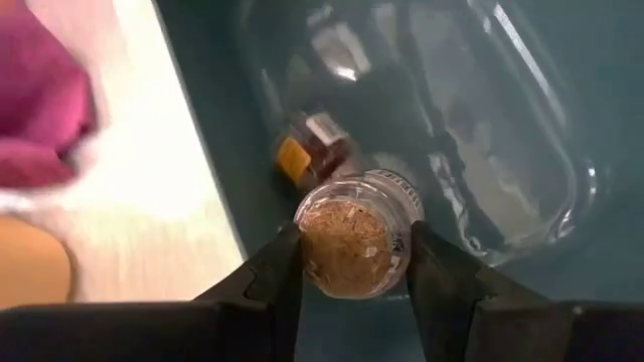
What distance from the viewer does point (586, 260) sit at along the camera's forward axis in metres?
0.154

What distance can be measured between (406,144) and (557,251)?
0.097 m

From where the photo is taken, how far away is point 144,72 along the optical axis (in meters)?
0.279

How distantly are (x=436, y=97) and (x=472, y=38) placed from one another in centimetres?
4.5

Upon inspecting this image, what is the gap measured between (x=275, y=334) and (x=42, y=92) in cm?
35.5

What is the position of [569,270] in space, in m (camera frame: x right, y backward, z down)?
(0.118, -0.156, 0.042)

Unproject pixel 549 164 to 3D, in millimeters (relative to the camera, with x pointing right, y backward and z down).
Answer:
(117, -167, -10)

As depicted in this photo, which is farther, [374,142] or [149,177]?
[149,177]

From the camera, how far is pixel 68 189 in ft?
0.910

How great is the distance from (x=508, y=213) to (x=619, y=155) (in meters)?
0.057

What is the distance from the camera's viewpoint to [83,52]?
307mm

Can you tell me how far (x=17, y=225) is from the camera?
0.253 metres

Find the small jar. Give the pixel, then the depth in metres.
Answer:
(354, 238), 0.093 metres

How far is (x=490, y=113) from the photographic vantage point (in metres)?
0.181

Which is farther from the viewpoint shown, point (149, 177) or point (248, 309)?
point (149, 177)

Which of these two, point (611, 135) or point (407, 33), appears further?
point (407, 33)

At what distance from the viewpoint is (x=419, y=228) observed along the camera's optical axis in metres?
0.096

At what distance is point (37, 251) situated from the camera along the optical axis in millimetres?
237
